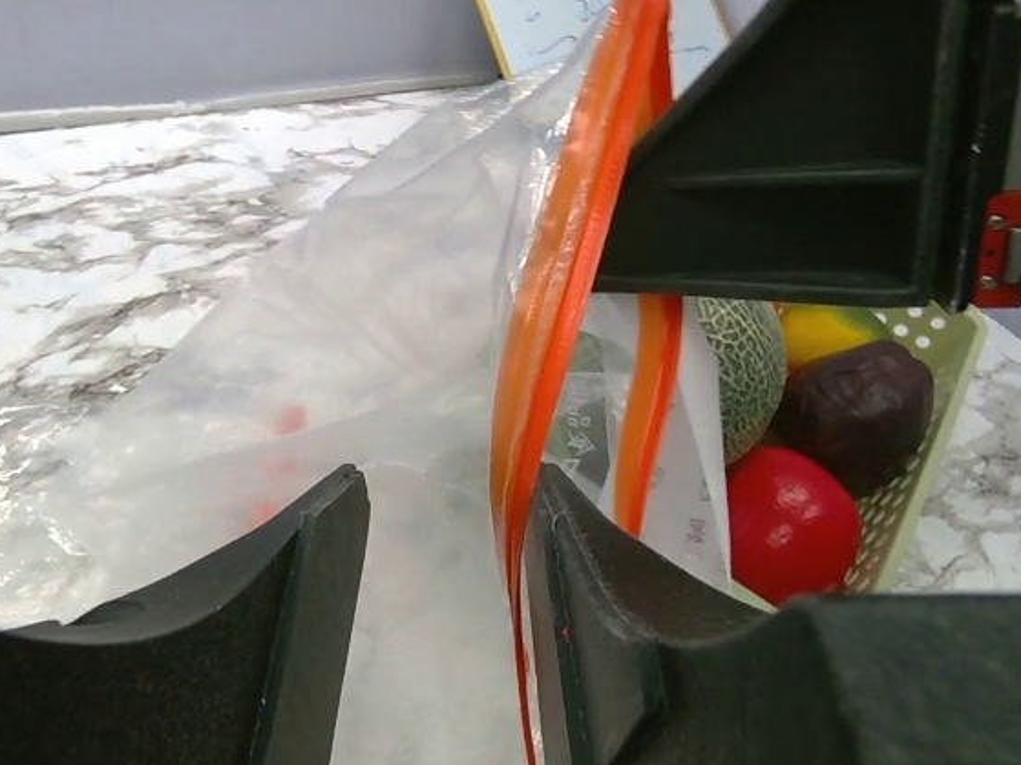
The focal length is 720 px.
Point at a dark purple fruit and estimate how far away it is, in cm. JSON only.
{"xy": [859, 406], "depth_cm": 34.4}
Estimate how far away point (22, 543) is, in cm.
33.1
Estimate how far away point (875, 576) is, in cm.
29.6
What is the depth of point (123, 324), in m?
0.436
